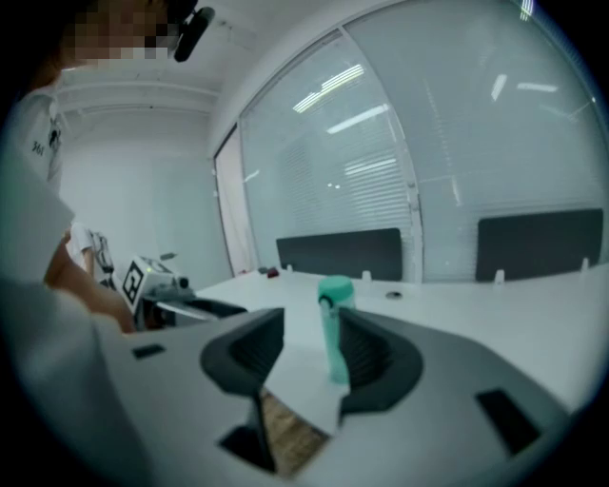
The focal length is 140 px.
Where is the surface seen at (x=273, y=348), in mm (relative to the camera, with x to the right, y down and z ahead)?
(-26, 82, 92)

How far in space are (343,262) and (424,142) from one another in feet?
2.151

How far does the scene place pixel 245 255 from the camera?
240.3 cm

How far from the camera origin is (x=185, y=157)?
1.547 metres

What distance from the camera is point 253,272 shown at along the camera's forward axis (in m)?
1.147

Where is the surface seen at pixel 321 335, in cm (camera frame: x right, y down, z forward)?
(4.0, 28.1, 37.5)

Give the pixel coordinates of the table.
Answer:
(476, 296)

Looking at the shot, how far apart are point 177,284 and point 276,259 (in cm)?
97.3

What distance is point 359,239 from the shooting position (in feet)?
2.093

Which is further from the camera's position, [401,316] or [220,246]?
[220,246]

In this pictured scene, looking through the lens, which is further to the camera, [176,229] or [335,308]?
[176,229]

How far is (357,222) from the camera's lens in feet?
2.188

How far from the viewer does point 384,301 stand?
47.1 centimetres

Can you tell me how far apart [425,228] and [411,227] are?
59mm

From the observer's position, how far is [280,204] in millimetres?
997

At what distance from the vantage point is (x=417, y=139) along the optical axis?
1.387 ft

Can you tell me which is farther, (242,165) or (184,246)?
(184,246)

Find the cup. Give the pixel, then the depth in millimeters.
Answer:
(333, 328), 199 millimeters

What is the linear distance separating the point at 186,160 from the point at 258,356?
8.551 feet
